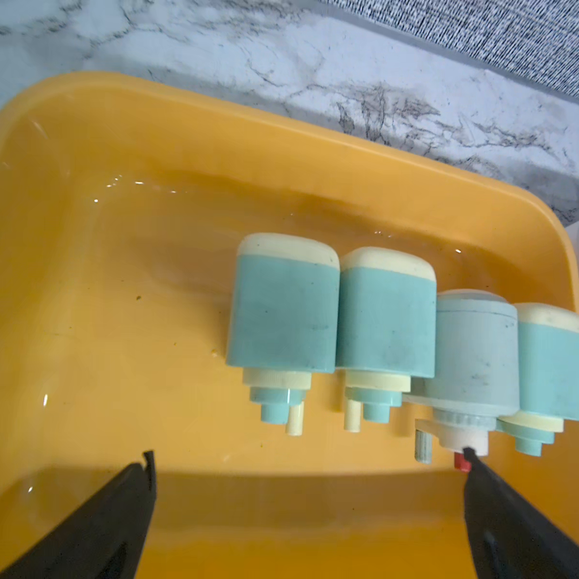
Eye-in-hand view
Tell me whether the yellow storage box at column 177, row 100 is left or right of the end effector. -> Left.
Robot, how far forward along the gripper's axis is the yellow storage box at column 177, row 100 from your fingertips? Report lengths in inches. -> 5.2 in.
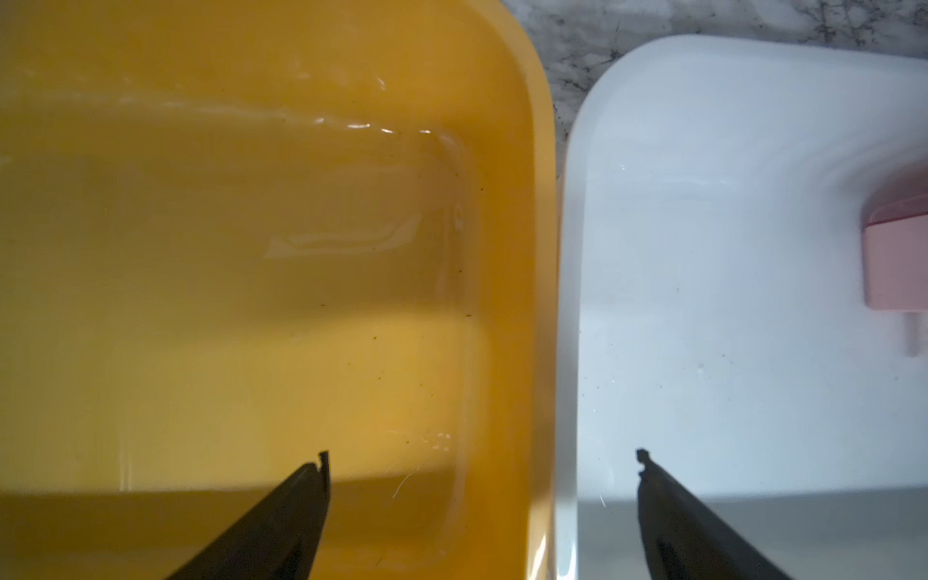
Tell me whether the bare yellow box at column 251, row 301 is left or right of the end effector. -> Left.
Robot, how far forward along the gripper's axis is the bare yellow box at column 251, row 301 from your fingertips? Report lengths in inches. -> 3.1 in.
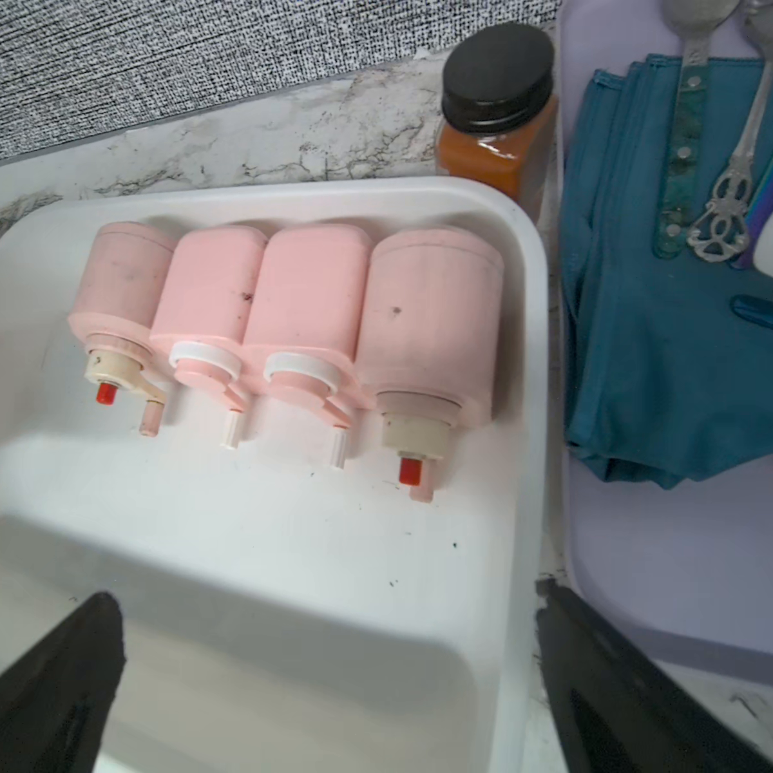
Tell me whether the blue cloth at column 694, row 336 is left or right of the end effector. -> Right.
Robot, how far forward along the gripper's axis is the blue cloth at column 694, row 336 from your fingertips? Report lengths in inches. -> 4.6 in.
